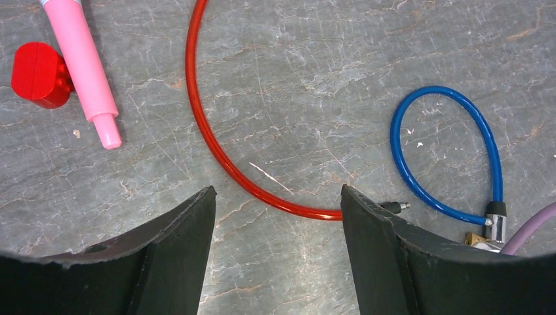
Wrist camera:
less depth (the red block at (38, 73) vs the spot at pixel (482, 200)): the red block at (38, 73)
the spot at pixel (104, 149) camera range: 12.8 in
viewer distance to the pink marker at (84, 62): 12.0 in
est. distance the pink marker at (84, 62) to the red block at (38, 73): 1.7 in
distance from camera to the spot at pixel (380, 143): 16.0 in
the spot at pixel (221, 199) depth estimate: 13.7 in
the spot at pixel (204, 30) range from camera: 14.6 in
